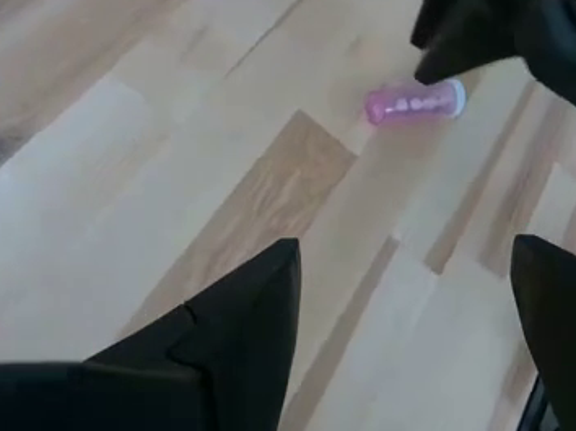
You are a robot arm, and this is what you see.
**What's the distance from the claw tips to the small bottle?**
About 24.9 centimetres.

